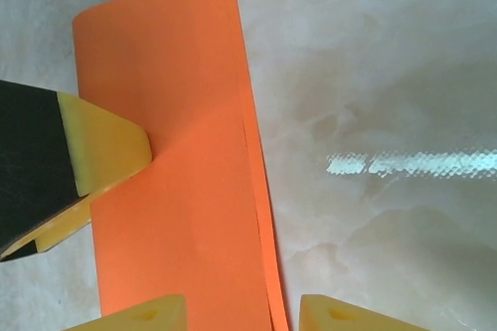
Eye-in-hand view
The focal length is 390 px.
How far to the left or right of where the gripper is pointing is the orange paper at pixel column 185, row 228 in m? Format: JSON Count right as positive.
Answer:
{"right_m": -0.023}
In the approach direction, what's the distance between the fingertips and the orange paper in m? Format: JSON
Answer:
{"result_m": 0.063}
